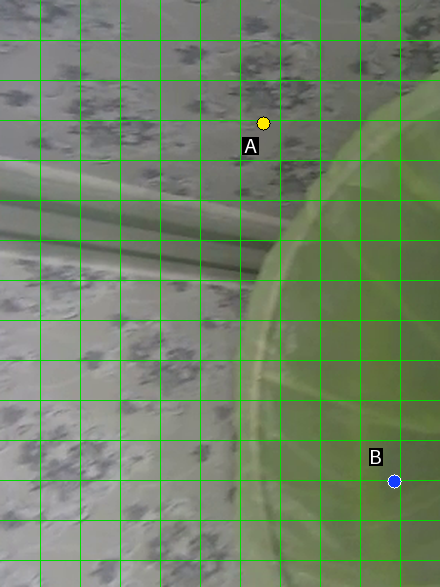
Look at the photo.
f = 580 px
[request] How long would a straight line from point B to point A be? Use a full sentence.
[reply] Taking depth into account, point B and point A are 21.9 cm apart.
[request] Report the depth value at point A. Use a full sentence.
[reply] The estimated depth of point A from the camera is 32.8 cm.
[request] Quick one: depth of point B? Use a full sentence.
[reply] The distance from the camera to point B is 32.3 cm.
